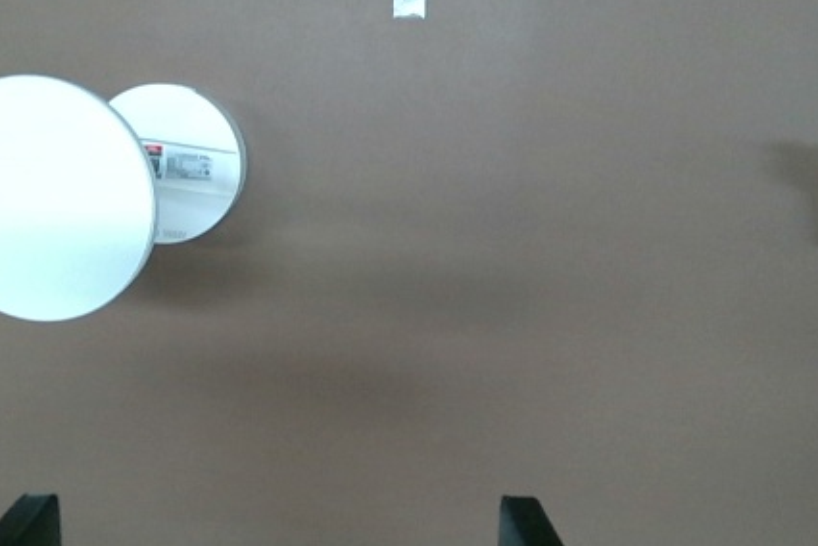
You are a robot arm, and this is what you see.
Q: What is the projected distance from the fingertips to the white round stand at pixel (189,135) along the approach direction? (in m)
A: around 0.391 metres
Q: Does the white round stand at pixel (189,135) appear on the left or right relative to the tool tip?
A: left
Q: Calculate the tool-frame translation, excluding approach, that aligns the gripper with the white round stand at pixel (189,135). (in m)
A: left 0.092 metres, up 0.098 metres
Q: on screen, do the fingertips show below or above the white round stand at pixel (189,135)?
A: below
